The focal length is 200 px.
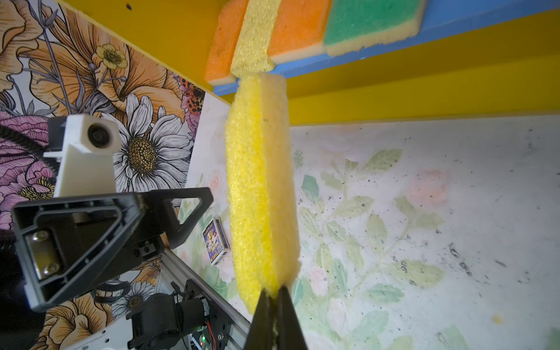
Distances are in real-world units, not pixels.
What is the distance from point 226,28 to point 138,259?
1.008ft

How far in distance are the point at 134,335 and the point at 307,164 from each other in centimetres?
41.7

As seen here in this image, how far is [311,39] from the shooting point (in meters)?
0.179

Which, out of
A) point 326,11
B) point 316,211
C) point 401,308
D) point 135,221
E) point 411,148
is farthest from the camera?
point 316,211

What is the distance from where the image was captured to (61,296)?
0.118m

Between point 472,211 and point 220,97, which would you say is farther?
point 220,97

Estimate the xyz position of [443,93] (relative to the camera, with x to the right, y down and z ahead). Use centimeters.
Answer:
(20.1, -10.3, 23.2)

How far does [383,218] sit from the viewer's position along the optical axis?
0.261 metres

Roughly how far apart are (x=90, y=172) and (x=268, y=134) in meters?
0.183

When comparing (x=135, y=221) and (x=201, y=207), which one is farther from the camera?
(x=201, y=207)

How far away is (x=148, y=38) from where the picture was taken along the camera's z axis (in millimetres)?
257

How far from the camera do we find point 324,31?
0.565 ft

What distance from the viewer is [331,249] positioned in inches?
11.77

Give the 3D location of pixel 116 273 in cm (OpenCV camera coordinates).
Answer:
(-13.4, 6.9, 16.6)

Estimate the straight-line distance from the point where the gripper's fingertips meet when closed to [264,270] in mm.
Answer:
21

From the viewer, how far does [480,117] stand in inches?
8.42

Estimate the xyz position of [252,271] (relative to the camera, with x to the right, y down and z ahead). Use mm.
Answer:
(-10, 36, 87)

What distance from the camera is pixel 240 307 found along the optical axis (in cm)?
40.4

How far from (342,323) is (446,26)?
314mm

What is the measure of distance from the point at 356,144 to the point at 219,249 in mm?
352

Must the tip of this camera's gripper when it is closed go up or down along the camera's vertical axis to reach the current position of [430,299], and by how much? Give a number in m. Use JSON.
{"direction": "down", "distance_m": 0.068}

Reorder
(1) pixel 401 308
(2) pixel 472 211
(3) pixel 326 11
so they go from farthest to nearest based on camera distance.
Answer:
(1) pixel 401 308 > (2) pixel 472 211 > (3) pixel 326 11

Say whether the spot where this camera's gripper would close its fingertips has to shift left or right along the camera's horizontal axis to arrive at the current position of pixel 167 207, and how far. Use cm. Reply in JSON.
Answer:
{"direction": "left", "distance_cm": 11.8}

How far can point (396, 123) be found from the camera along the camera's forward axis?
10.61 inches

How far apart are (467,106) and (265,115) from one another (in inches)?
10.18

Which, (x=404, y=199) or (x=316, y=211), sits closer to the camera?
(x=404, y=199)

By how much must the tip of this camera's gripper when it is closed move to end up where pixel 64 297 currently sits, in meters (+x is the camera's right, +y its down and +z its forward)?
(-0.129, 0.014, 0.026)
